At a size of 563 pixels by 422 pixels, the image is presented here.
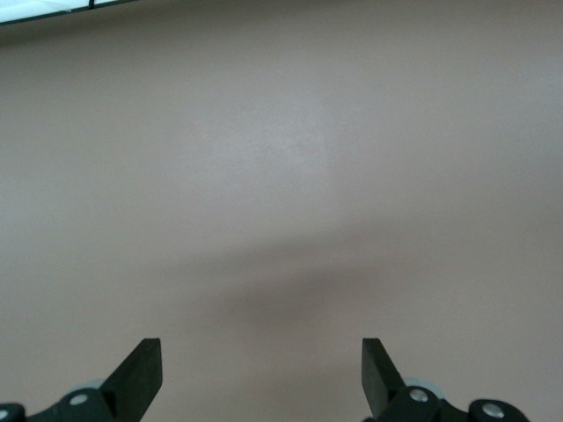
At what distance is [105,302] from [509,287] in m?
0.655

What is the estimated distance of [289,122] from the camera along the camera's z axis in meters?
0.521

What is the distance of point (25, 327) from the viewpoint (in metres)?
0.548

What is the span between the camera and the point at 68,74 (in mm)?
511

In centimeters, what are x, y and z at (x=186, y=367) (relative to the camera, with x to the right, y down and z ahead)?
(-16.1, 25.2, 55.7)

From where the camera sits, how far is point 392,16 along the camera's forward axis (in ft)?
1.665

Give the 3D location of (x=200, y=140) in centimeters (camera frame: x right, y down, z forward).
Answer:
(-12.9, -11.5, 52.2)

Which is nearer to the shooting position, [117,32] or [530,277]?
[117,32]

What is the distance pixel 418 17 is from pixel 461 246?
359 millimetres

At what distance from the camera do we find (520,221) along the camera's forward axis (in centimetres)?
53.9

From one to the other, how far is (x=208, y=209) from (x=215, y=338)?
0.211 metres

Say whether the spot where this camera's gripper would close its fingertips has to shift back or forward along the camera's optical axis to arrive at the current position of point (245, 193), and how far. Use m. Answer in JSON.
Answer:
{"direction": "forward", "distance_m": 0.367}

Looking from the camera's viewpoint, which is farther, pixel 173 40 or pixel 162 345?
pixel 162 345

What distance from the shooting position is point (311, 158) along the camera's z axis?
52.7 cm

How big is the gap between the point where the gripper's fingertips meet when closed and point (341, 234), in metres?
0.389

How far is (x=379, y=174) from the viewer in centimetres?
53.0

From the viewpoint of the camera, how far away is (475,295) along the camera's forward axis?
54.9 cm

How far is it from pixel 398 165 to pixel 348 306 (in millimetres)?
237

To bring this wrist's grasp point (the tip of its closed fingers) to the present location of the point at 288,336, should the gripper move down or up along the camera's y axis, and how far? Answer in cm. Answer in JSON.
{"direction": "down", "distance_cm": 13.5}

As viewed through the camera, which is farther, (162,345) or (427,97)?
(162,345)

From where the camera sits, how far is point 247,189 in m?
0.530

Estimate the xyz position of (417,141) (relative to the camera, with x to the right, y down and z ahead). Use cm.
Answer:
(20.6, -11.3, 52.6)

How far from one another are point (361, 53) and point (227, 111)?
220 millimetres

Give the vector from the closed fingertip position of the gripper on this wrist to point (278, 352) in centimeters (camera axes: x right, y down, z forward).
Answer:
(0.1, 16.4, 39.2)

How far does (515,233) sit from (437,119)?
0.732 ft
